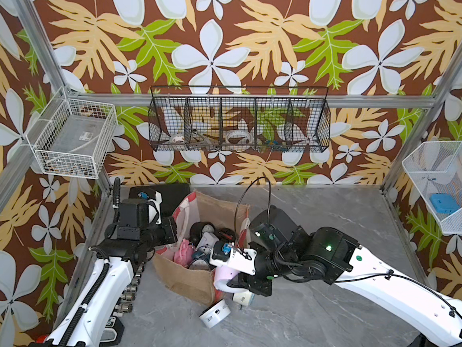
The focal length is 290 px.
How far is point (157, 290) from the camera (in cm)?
93.3
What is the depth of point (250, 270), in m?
0.570
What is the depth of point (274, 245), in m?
0.509
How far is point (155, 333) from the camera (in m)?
0.859
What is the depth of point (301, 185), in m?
1.273
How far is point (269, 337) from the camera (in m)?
0.852
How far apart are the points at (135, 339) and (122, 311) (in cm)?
9.3
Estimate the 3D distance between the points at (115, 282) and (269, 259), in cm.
28.1
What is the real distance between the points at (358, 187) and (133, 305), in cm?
100.5
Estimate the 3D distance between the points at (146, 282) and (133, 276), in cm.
40.2
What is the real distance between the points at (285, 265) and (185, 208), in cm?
42.5
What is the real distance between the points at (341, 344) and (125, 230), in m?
0.675
